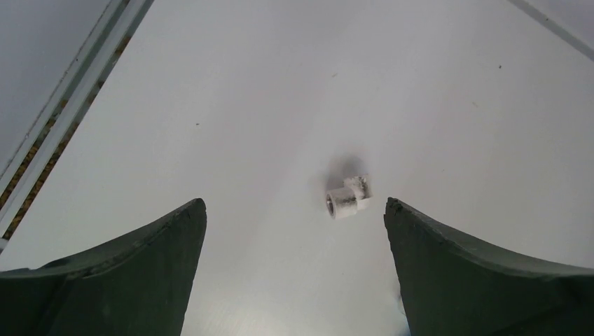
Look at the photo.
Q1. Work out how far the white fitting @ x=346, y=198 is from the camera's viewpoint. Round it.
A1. About 15 inches.

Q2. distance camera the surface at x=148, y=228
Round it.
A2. About 4 inches.

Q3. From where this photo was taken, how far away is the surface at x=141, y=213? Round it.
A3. About 14 inches.

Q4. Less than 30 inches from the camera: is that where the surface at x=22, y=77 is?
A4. Yes.

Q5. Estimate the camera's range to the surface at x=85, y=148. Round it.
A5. About 14 inches.

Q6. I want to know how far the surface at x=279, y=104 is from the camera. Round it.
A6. About 15 inches.

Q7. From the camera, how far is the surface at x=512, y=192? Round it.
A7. About 18 inches.

